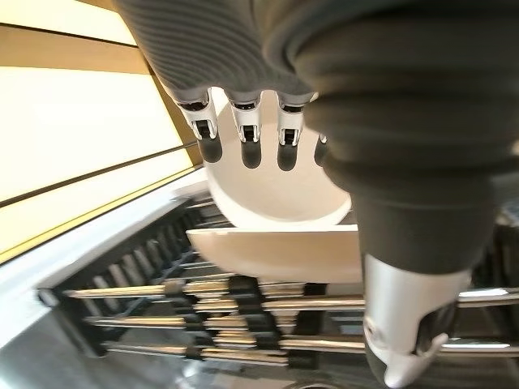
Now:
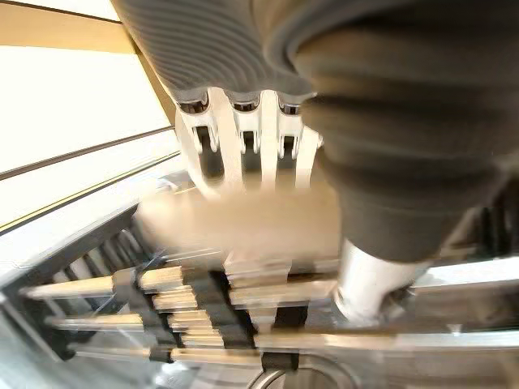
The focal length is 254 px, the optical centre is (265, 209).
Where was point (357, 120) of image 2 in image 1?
on the gripper
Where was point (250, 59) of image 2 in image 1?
on the gripper
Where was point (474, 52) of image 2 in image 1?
on the gripper
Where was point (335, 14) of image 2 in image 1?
on the gripper
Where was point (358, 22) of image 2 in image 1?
on the gripper
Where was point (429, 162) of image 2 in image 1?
on the gripper
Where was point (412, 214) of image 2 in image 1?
on the gripper
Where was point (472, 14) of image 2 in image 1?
on the gripper
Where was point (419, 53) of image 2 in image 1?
on the gripper
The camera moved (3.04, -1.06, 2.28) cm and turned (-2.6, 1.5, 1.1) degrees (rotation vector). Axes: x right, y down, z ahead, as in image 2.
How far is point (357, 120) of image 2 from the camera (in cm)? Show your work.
In image 1: it moves with the camera, so can't triangulate
Depth ≈ 5.5 cm
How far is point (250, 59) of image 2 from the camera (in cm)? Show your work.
In image 1: it moves with the camera, so can't triangulate
Depth ≈ 7.0 cm
